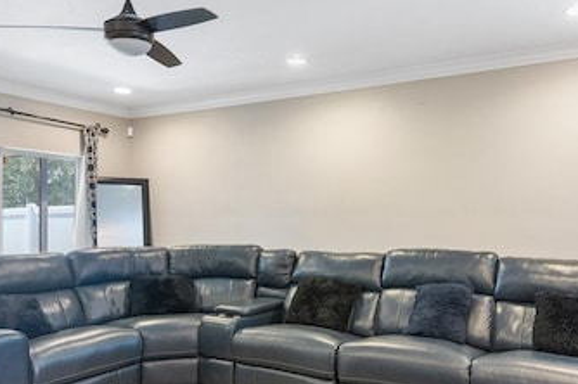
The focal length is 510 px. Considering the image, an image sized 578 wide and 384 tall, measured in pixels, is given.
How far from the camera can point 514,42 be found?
13.3 ft

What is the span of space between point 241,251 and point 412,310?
1849 mm

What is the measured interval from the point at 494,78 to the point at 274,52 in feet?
6.35

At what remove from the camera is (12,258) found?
4.09 metres

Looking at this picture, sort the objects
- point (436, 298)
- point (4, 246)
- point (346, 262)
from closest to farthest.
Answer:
point (436, 298) → point (346, 262) → point (4, 246)

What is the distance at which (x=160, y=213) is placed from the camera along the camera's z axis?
6.62 metres

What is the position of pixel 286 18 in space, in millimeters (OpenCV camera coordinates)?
(-9, -1230, 3681)

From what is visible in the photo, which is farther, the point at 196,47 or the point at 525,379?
the point at 196,47

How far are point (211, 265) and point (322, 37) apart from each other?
7.71 ft

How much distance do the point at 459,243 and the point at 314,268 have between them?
1344 mm

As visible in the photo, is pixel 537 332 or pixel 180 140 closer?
pixel 537 332

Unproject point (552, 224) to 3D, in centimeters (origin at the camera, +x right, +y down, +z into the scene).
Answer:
(220, 27, 413)

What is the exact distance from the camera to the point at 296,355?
142 inches

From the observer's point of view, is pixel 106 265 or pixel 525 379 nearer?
pixel 525 379

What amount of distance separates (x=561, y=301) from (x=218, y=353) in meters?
2.53

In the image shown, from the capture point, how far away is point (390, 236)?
490cm

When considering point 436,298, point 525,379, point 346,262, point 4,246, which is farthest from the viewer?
point 4,246

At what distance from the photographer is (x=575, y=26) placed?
3.69 metres

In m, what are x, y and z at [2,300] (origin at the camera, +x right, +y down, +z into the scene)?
(-2.03, 0.78, 3.71)

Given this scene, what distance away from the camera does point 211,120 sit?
620 centimetres

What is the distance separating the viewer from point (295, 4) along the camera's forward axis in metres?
3.44

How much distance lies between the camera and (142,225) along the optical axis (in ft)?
21.6

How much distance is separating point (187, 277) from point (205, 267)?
0.20 metres
